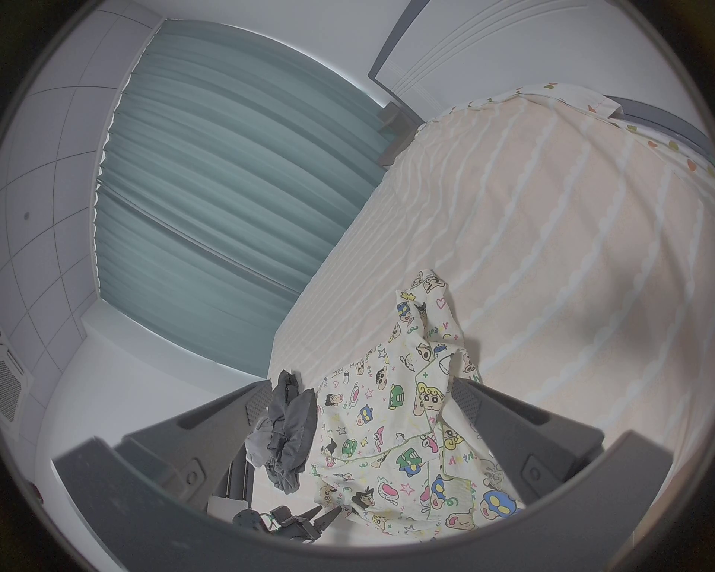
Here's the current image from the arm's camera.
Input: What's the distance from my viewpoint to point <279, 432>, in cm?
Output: About 56.2 cm
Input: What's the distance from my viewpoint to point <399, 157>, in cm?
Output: About 96.9 cm
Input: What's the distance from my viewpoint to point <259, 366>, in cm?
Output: About 237.5 cm
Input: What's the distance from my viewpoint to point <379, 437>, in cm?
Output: About 32.1 cm
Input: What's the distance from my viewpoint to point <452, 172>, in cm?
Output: About 38.8 cm
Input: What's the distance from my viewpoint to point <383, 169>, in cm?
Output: About 137.0 cm
